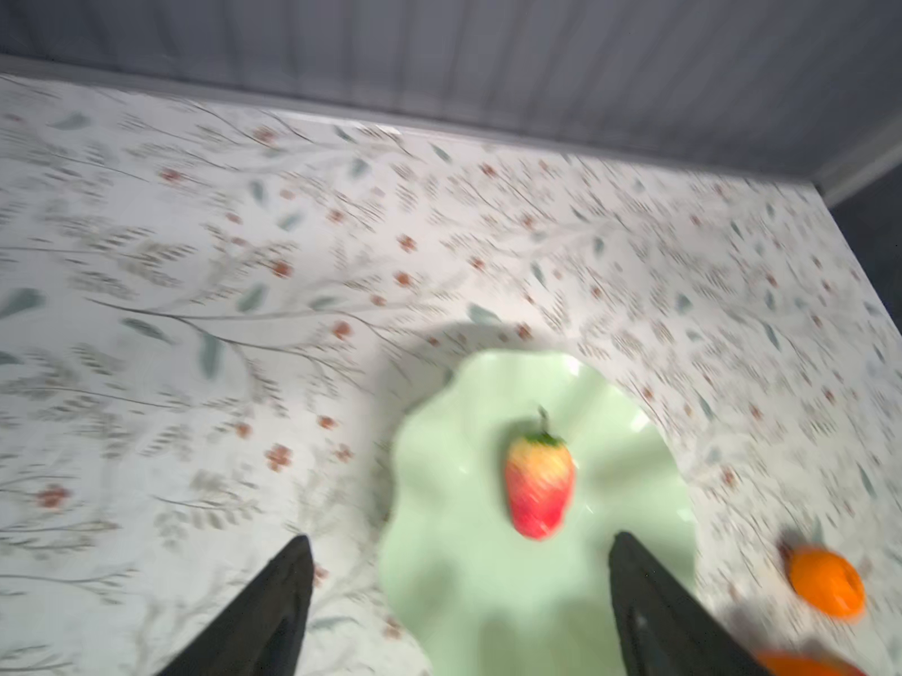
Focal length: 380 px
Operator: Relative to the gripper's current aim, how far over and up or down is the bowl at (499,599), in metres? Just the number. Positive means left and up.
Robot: -0.030, -0.193
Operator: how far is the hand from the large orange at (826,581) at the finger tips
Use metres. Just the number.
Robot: 0.414
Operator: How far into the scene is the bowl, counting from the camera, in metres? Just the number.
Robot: 0.274
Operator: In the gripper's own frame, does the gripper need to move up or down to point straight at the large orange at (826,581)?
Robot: down
